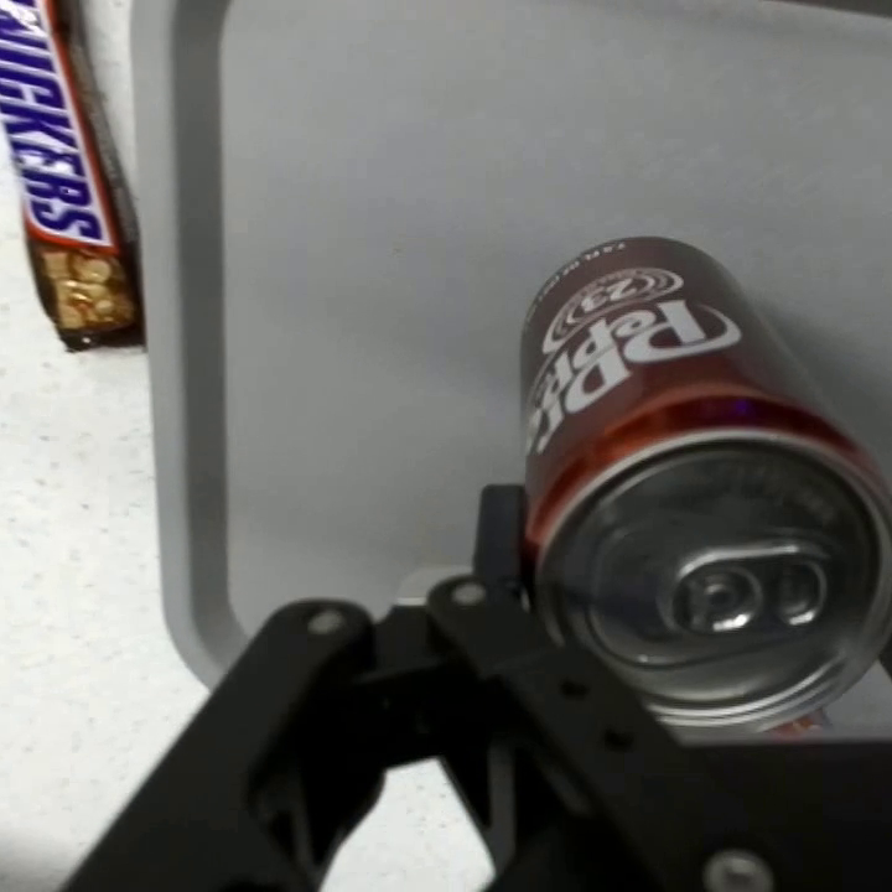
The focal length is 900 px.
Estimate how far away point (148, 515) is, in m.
0.34
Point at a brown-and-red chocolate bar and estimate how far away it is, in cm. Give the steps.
Position in the image: (24, 41)
Endpoints: (17, 179), (112, 150)
Size in the image = sqrt((112 - 17)**2 + (179 - 150)**2) = 99 px
Real size ~ 2.7 cm
Distance from the camera = focal length * real size / size in the image = 900 * 2.7 / 99 = 24.5 cm
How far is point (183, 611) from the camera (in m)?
0.34
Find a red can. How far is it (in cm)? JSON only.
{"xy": [717, 549], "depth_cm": 13.7}
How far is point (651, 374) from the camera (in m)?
0.15
